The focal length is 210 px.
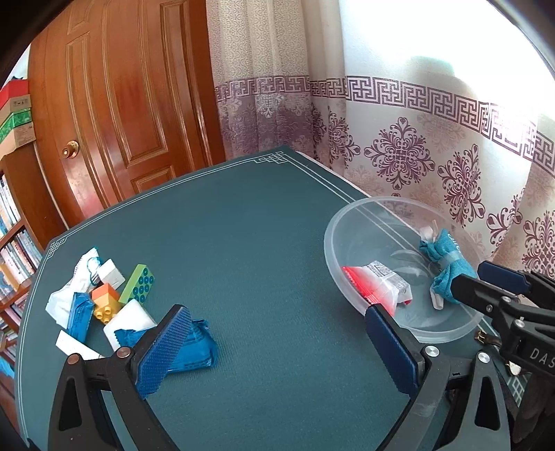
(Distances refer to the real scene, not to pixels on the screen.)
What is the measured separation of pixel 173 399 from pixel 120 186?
861mm

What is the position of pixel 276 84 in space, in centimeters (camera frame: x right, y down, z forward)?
(-0.7, -39.5, 42.4)

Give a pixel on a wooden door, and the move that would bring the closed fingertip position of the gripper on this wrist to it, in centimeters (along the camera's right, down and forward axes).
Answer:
(121, 104), offset (-59.2, -55.7, 37.4)

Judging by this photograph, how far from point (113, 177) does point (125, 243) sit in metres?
0.582

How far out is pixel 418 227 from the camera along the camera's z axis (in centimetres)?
28.4

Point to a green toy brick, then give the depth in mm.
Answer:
(138, 284), 217 mm

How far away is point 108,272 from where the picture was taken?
0.224 meters

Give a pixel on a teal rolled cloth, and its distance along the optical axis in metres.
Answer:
(447, 267), 0.190 metres

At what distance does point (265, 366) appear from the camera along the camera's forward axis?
17.1cm

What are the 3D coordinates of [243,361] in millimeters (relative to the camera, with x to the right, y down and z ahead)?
(-33, 109, 175)

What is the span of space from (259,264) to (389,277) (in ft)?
0.495

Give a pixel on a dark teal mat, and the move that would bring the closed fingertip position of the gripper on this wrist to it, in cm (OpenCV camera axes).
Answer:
[225, 243], offset (-7.6, -3.6, 16.4)

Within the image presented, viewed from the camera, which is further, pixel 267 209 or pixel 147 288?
pixel 267 209

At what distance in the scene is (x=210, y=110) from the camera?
70.3 centimetres

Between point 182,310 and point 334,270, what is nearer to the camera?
point 182,310

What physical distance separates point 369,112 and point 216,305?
0.377 meters

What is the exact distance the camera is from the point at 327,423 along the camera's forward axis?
12.7 centimetres

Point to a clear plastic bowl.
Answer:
[350, 222]

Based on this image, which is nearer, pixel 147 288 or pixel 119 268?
pixel 147 288

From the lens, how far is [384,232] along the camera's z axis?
0.286 meters

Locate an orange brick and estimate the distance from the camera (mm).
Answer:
(105, 302), 187 mm

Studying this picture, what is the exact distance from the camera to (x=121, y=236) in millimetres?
328

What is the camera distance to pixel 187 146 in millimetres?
747
